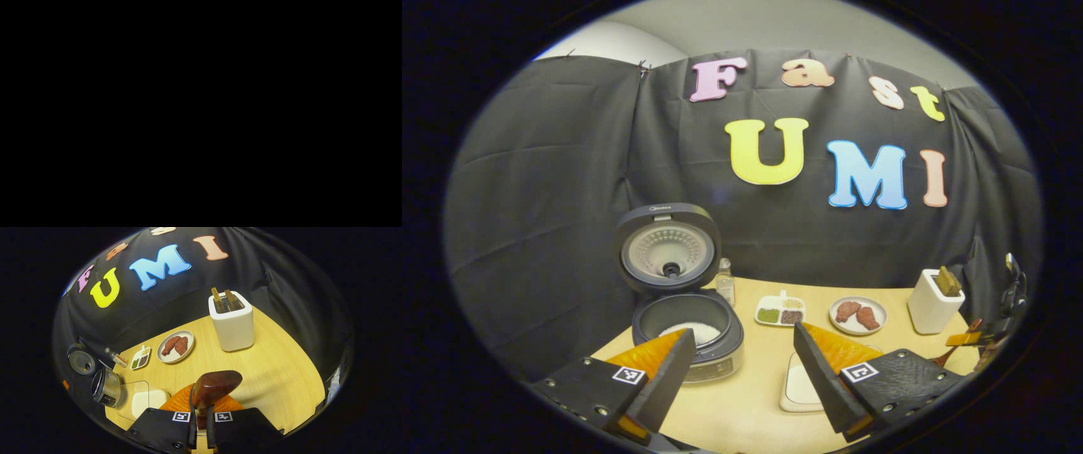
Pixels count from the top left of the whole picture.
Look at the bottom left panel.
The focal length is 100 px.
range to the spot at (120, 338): 64.9 centimetres
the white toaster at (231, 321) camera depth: 24.8 centimetres
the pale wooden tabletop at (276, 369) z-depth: 22.7 centimetres
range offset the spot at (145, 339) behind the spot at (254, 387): 50.2 centimetres
